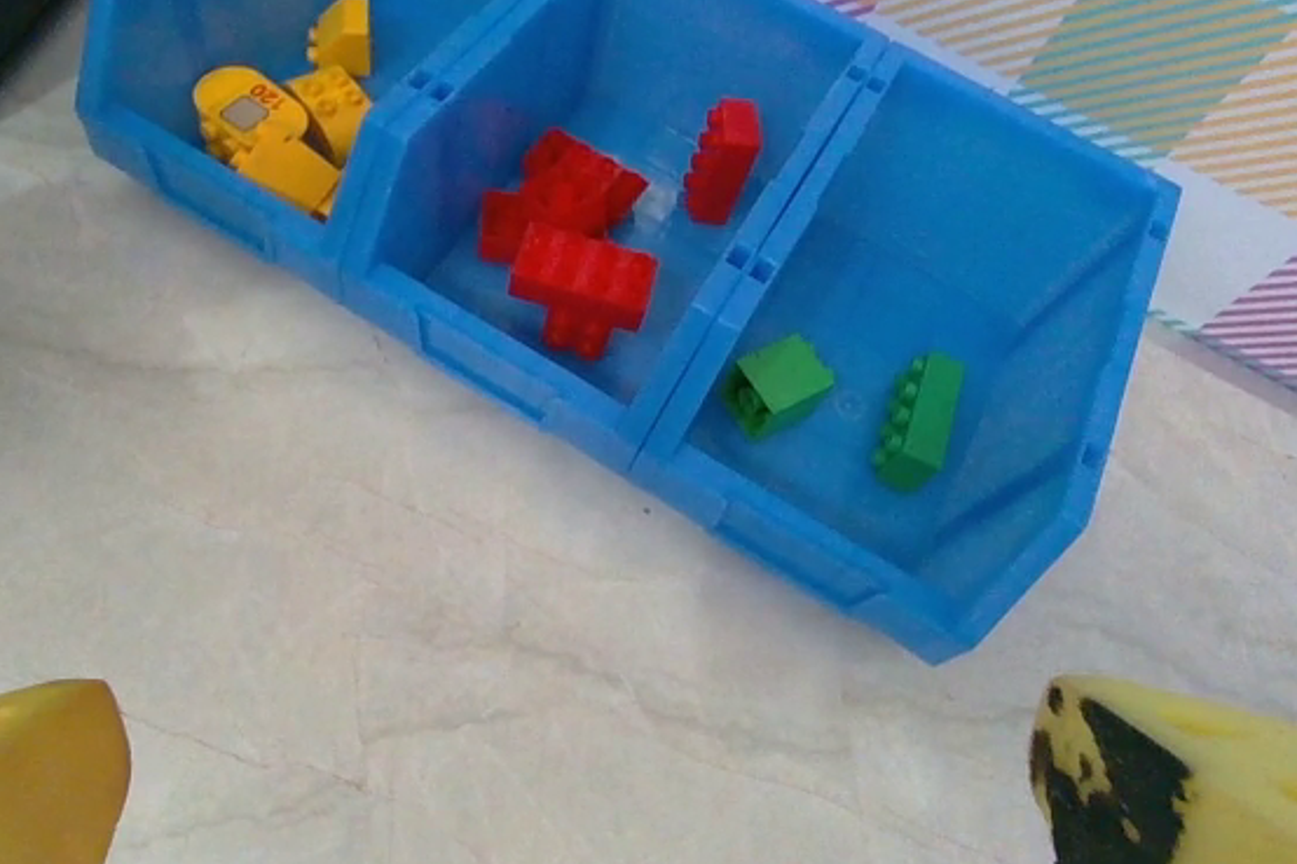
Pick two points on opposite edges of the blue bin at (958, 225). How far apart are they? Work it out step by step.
Physical size ≈ 15.3 cm
Edge pixels: (758, 253), (1107, 455)
Apparent size = sqrt((1107 - 758)^2 + (455 - 253)^2) = 403 px
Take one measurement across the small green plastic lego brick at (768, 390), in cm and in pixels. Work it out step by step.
Physical size ≈ 4.7 cm
Edge pixels: (734, 413), (816, 359)
Apparent size = sqrt((816 - 734)^2 + (413 - 359)^2) = 98 px
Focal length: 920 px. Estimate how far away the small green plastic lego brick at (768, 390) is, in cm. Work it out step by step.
Depth = focal length * physical size / apparent size = 920 * 4.7 / 98 = 44.1 cm
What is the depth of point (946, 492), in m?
0.448
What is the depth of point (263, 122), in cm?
45.7
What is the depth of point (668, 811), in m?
0.364
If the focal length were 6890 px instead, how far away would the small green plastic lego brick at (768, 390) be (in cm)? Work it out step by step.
Depth = focal length * physical size / apparent size = 6890 * 4.7 / 98 = 330.4 cm
